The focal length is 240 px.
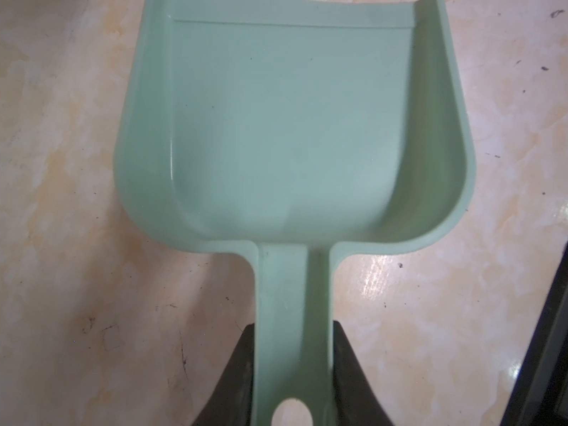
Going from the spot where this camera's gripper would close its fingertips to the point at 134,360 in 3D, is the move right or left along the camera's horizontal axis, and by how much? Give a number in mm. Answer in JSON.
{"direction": "left", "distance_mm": 88}

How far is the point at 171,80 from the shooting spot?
0.131 m

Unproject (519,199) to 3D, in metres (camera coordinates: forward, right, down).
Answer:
(0.136, 0.137, -0.008)

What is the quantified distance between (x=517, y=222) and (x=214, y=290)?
0.591 ft

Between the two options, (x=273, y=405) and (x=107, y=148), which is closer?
(x=273, y=405)

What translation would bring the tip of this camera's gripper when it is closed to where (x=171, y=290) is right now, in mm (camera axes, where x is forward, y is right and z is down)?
(46, -66, -5)

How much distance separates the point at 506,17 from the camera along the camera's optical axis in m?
0.133

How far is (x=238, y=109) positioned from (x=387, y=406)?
0.180m

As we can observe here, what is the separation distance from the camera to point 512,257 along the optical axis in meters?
0.137

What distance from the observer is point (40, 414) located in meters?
0.145

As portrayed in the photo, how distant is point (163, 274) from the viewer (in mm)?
141

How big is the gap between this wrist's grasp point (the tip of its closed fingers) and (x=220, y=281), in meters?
0.059

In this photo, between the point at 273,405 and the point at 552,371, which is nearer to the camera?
the point at 273,405

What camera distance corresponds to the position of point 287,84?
13.0 cm

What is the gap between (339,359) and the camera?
77 mm

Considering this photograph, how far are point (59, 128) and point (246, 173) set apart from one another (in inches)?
4.55

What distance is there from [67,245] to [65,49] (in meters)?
0.108

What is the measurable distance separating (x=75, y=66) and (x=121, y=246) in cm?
10.3

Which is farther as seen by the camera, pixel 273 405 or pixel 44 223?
pixel 44 223

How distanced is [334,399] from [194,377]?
0.340ft

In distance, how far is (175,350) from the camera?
142mm

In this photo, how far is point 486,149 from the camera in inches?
5.34

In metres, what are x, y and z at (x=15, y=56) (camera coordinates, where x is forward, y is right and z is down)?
(0.140, -0.159, -0.087)

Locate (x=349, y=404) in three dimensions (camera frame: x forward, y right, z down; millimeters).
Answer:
(64, 17, 47)

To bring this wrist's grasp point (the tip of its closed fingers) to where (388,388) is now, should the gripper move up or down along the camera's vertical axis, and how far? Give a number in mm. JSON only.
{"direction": "down", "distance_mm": 48}
